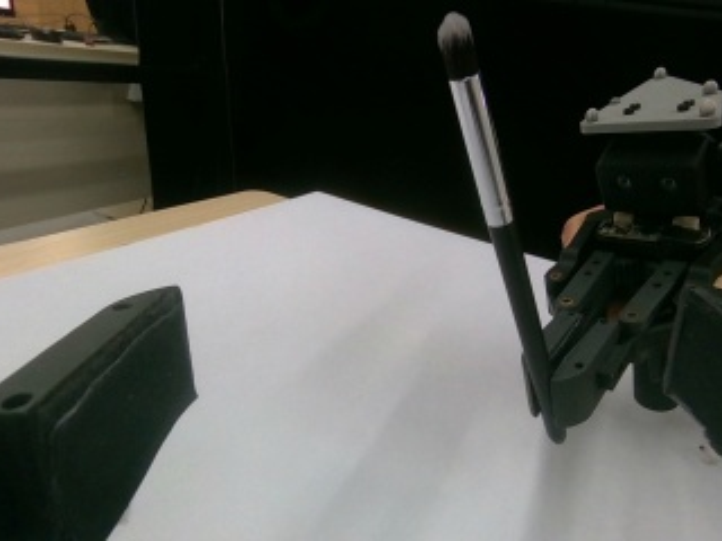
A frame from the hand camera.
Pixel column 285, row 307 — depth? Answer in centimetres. approx. 35.9 centimetres
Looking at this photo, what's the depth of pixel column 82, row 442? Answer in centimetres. approx. 6.1 centimetres
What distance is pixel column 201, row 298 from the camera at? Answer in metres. approx. 0.354 metres
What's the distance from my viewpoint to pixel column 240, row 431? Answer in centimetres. approx. 24.3 centimetres
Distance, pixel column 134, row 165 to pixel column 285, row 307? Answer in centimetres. approx. 163.1 centimetres
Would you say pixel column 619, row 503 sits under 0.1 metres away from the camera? no
